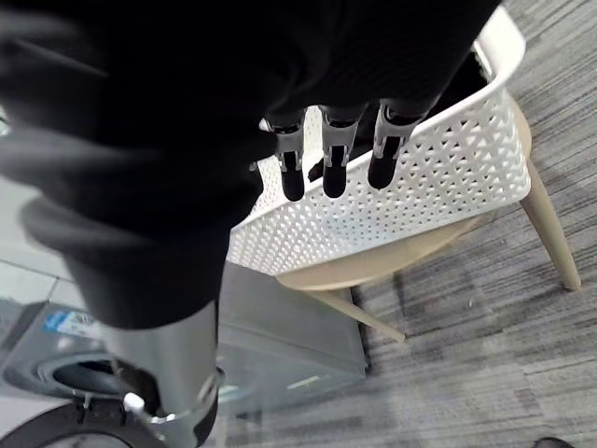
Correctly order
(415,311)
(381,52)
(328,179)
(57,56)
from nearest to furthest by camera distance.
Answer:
(57,56) < (381,52) < (328,179) < (415,311)

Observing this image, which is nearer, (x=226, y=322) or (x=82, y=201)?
(x=82, y=201)

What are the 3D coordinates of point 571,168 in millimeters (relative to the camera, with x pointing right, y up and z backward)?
(537, 131, -548)

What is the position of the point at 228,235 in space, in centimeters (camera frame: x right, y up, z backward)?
(-1.2, 0.1, -6.4)

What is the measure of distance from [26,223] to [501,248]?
745mm

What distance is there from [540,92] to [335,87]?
81.1 cm

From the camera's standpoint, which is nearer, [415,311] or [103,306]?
[103,306]

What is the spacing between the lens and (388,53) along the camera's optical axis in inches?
2.42

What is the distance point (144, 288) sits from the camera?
0.197ft

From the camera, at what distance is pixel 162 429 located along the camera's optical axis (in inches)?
3.32

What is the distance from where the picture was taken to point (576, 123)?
56.1 centimetres

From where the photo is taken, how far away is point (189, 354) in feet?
0.246

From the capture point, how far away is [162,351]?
2.78 inches

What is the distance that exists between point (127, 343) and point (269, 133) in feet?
0.189

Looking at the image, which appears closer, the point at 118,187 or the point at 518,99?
the point at 118,187

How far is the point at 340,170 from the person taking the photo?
169mm

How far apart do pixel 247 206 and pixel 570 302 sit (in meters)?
0.681

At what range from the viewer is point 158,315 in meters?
0.065

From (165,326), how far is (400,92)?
80 millimetres

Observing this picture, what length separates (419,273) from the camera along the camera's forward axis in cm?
71.8

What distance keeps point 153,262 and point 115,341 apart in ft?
0.086

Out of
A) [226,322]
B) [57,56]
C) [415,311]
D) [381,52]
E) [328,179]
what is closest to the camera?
[57,56]

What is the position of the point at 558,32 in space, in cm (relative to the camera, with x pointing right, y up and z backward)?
(59.9, 45.1, -62.8)
